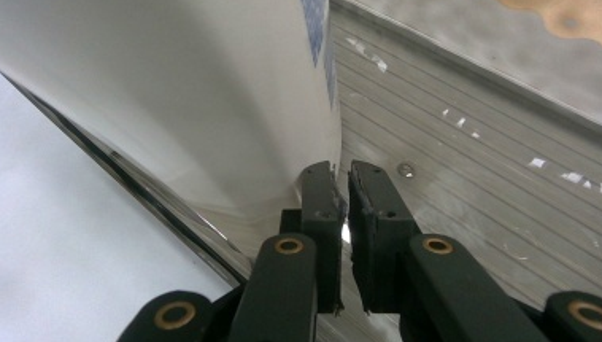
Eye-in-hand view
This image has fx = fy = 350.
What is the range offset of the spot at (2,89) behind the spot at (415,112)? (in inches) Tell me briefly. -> The spot at (2,89) sits 2 inches further back.
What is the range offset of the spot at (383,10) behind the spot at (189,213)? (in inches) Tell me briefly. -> The spot at (383,10) sits 1 inch further back.
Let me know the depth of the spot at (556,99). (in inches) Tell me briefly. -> The spot at (556,99) sits about 6 inches away.
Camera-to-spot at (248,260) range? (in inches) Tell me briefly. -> I'd estimate 6 inches.
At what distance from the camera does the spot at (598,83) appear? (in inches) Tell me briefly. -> It's roughly 6 inches from the lens.
